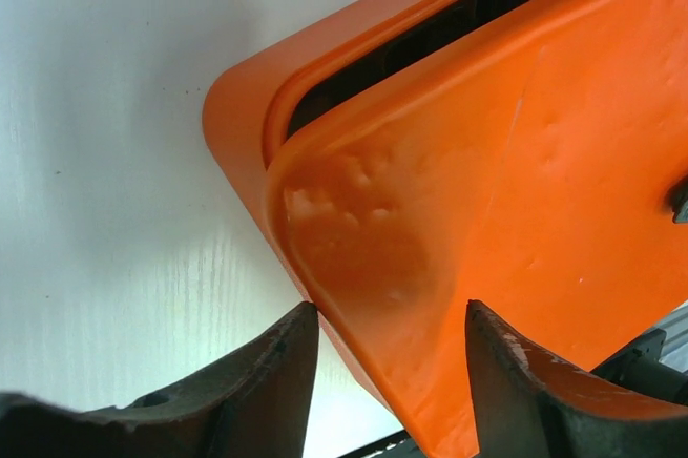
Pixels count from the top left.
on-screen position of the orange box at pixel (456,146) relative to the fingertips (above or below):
above
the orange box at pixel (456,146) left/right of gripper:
right
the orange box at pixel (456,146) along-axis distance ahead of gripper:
24 mm
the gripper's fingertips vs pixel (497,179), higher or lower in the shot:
lower
